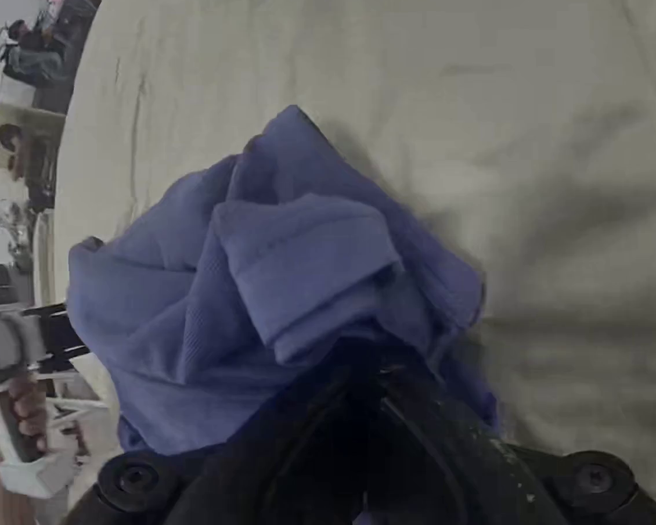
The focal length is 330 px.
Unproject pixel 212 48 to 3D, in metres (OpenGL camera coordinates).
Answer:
(-0.070, 0.116, -0.152)

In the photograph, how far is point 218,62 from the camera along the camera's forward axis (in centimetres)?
14.9

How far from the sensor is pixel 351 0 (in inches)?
3.95

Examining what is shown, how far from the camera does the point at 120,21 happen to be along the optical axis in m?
0.337

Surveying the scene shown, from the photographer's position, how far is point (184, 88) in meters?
0.170

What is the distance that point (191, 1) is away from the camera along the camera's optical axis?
6.90 inches

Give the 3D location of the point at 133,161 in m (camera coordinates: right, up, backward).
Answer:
(-0.155, 0.070, -0.223)

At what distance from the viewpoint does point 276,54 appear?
0.125 meters

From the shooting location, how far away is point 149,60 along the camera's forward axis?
217mm

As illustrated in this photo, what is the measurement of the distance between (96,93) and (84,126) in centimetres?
6.6

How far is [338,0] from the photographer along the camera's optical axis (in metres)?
0.103

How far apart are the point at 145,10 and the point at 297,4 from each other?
0.928 ft

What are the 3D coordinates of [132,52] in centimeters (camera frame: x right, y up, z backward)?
(-21.3, 20.1, -25.7)

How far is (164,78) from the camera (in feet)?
0.624
